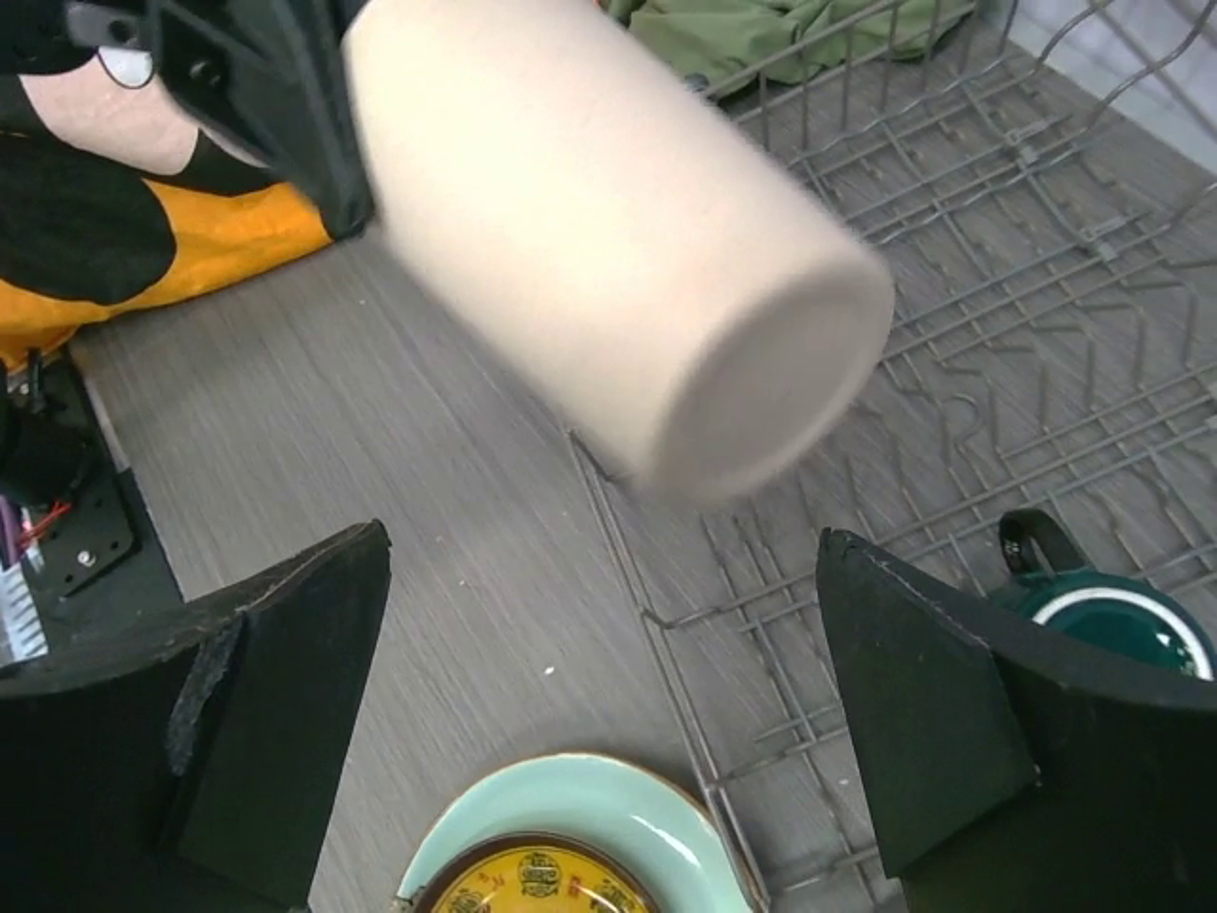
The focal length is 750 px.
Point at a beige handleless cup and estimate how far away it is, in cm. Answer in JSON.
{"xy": [670, 290], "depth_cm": 12.8}
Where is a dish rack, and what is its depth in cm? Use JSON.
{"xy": [1046, 379], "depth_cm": 40.8}
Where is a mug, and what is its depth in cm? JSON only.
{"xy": [1122, 617], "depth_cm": 30.2}
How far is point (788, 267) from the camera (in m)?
0.128
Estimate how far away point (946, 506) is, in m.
0.424
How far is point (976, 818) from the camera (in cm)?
8.3
